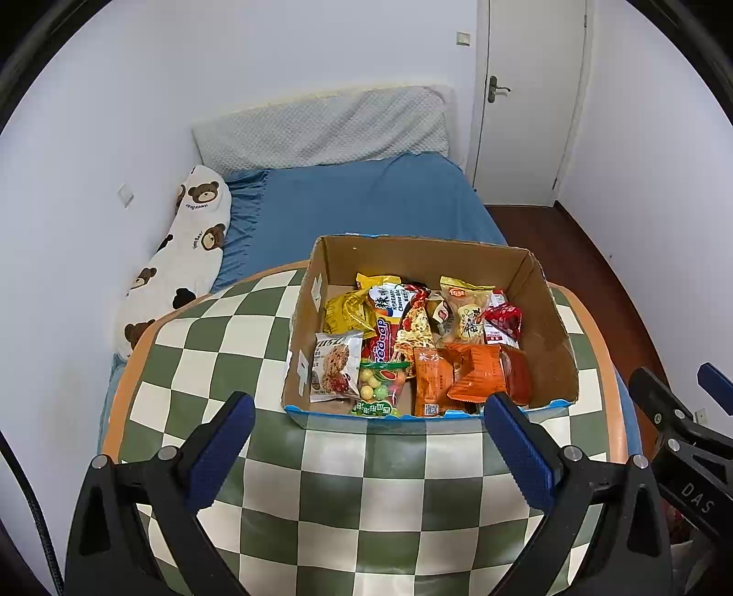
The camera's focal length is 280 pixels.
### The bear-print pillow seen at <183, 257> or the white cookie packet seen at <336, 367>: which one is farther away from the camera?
the bear-print pillow

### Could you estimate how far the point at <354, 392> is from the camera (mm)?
318 mm

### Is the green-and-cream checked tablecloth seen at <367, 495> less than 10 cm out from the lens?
no

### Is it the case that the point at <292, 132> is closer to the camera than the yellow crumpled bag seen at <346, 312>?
no

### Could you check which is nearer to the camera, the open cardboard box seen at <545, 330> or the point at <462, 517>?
the point at <462, 517>

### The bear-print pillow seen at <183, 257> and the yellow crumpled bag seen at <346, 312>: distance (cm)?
90.7 cm

